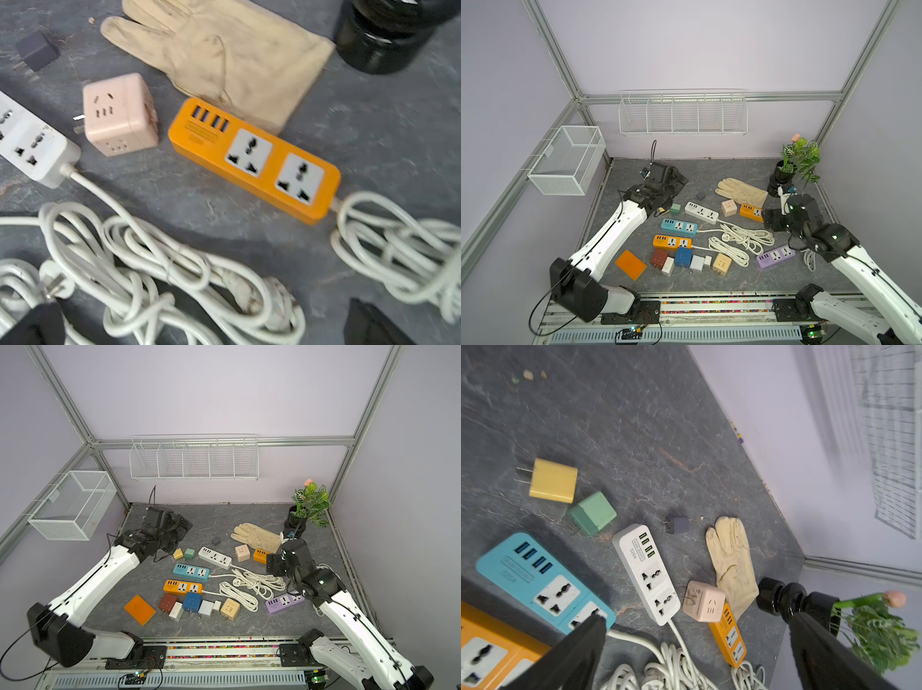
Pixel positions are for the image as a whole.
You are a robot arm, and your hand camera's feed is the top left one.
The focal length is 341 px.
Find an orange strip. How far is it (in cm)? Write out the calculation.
Pixel: (254, 158)
Edges: (173, 121), (331, 200)
Span in pixels = √((331 - 173)² + (200 - 121)²) = 177 px
True span ≈ 15.7 cm
Distance from the camera = focal length × true span / span in pixels = 341 × 15.7 / 177 = 30.2 cm
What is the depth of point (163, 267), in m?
0.289
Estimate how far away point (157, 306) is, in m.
0.274
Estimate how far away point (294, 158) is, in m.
0.307
